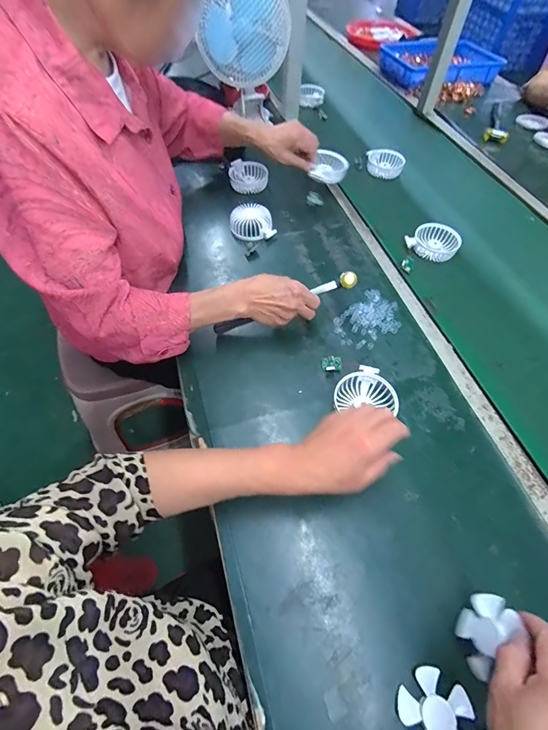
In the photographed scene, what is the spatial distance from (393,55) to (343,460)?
1.400 metres

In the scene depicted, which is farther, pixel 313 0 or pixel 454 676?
pixel 313 0

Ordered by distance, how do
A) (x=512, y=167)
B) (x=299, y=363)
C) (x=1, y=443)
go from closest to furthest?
(x=299, y=363)
(x=512, y=167)
(x=1, y=443)

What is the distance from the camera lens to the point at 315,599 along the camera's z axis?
395 millimetres

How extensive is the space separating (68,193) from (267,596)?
1.695 feet

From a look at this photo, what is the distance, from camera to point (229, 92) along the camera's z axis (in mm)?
1003

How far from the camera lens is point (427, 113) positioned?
3.351 ft

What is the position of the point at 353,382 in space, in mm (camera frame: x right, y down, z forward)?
(120, 26, 525)

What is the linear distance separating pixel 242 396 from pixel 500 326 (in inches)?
18.68

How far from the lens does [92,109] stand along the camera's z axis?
1.400ft

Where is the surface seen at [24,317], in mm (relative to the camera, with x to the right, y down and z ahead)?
(-1018, -196, 1410)

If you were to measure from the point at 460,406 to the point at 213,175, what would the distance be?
0.762 metres

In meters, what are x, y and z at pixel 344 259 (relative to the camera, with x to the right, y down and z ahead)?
(0.141, -0.210, 0.686)

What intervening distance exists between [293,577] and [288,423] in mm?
193

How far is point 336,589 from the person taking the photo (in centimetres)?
40.0

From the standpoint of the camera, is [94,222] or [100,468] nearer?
[100,468]

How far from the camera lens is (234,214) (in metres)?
0.718

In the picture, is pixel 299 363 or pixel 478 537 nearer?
pixel 478 537

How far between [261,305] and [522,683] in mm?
473

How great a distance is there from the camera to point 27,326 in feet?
4.580

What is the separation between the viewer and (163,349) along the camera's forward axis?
0.520 metres

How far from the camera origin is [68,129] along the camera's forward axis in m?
0.395

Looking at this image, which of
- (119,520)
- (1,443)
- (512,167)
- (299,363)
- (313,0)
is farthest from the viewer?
(313,0)
